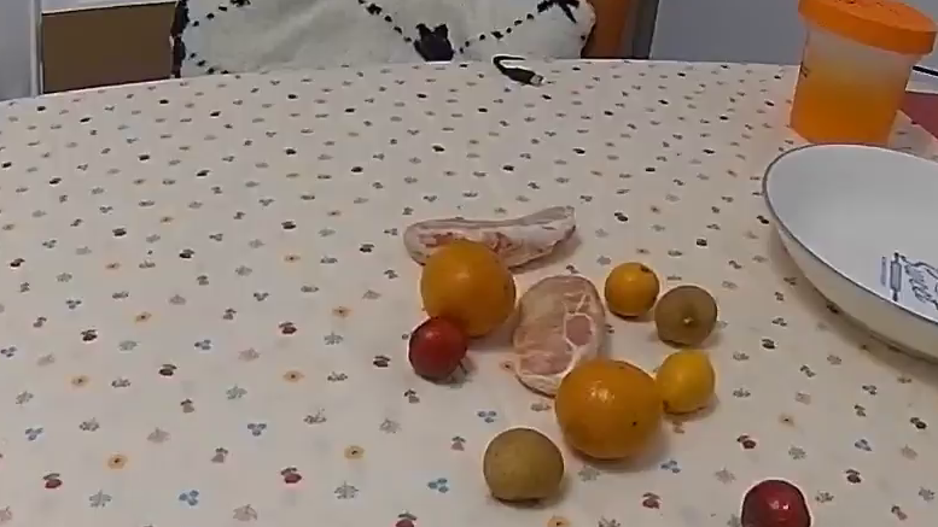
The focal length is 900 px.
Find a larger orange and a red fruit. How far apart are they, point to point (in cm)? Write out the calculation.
Larger orange: pixel (604, 403), depth: about 31.8 cm
Red fruit: pixel (772, 507), depth: about 29.6 cm
Gap in the image plane: about 6.6 cm
Depth gap = 31.8 - 29.6 = 2.2 cm
Total distance = sqrt(gap in the image plane^2 + depth gap^2) = sqrt(6.6^2 + 2.2^2) = 7.0 cm
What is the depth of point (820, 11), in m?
0.562
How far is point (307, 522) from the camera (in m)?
0.293
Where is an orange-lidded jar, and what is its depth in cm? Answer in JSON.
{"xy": [866, 39], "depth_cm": 55.0}
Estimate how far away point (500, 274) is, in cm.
37.2
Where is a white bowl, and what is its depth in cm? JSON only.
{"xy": [913, 246], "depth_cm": 48.9}
